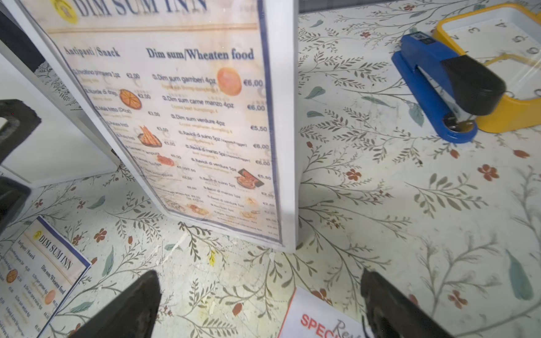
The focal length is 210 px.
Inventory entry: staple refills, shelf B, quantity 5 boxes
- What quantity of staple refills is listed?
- The listed quantity is 5 boxes.
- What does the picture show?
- A dim sum menu stands upright on a floral-patterned surface, with a blue stapler, a yellow-edged container and other printed papers around it.
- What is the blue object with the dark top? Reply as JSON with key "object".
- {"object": "stapler"}
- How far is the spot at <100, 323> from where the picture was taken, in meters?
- 0.064 meters.
